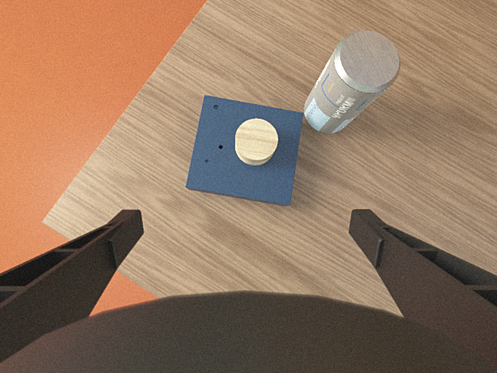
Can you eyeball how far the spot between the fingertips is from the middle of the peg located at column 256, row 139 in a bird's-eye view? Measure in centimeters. 10
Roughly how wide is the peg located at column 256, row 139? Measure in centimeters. 5
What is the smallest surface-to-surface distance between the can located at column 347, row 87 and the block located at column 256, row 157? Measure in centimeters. 1
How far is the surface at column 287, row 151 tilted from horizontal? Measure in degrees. 0
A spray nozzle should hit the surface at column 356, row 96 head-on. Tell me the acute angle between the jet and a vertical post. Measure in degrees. 90
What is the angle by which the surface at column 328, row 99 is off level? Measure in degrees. 90
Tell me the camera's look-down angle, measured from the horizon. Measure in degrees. 81
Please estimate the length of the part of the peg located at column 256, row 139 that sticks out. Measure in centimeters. 3
